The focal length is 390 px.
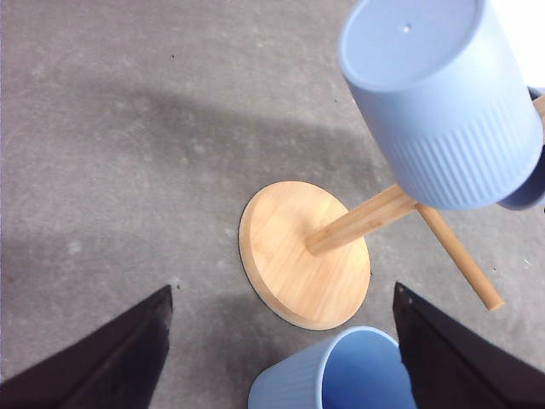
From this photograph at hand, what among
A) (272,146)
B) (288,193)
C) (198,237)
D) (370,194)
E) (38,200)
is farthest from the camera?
(370,194)

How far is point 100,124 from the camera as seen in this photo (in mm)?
335

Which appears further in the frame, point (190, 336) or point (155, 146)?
point (155, 146)

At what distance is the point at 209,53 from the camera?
44.5 centimetres

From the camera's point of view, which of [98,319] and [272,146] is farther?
[272,146]

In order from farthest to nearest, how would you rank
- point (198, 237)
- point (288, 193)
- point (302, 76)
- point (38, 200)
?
point (302, 76), point (288, 193), point (198, 237), point (38, 200)

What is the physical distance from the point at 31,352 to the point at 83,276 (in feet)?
0.184

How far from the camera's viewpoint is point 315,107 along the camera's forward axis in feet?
1.670

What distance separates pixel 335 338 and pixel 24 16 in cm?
37.4

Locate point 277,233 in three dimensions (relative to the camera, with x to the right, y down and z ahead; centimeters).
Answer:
(-0.6, 2.8, 36.8)

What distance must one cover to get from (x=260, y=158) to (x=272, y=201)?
0.060 metres

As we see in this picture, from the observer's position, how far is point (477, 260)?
553mm

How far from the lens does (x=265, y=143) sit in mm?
432

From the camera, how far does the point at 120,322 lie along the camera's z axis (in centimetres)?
10.0

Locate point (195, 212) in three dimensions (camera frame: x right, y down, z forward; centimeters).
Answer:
(-7.9, 0.8, 34.7)

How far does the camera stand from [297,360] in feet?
0.843

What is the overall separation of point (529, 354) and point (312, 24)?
56.2 centimetres

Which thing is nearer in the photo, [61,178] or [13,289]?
[13,289]

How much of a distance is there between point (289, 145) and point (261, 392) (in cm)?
26.7

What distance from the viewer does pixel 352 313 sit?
374 mm

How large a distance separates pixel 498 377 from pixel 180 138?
0.343 meters

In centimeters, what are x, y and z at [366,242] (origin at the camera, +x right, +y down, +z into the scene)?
(9.7, 4.5, 45.0)

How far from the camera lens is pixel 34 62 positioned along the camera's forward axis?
1.073 feet
